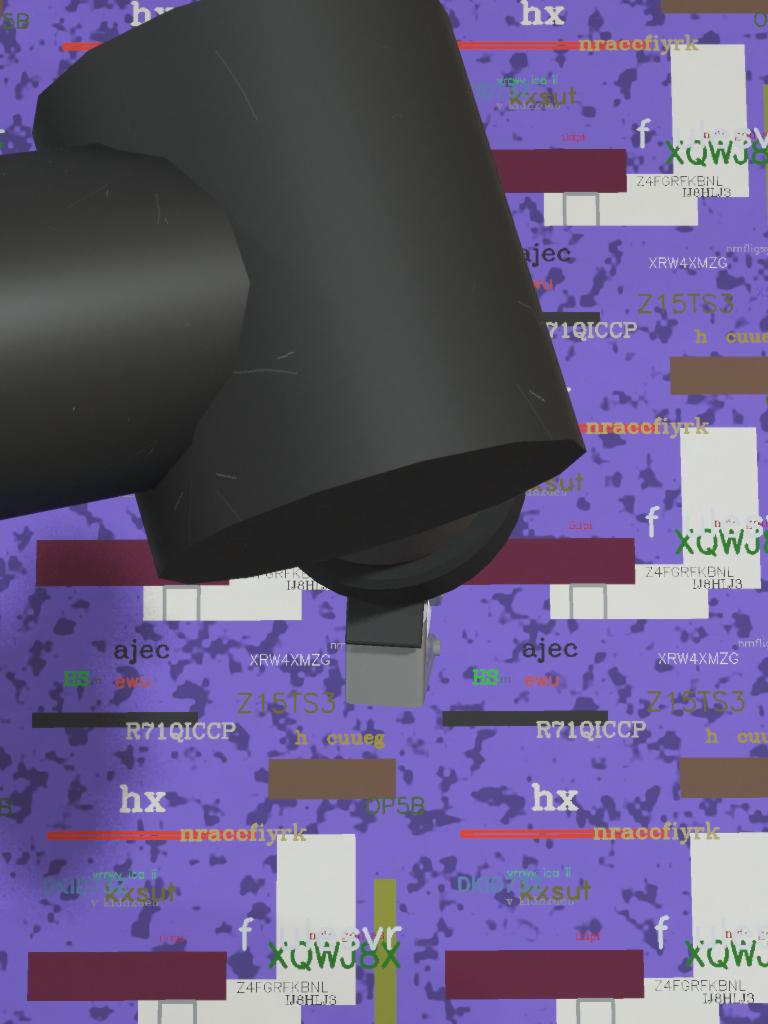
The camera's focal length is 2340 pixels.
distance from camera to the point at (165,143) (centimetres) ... 36.1
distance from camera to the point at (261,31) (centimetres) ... 36.1
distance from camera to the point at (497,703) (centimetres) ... 93.9
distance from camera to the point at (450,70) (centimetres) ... 37.9
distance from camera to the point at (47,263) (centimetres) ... 34.1
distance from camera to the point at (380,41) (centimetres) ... 36.7
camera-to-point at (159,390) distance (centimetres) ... 35.0
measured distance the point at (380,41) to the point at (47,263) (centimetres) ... 6.6
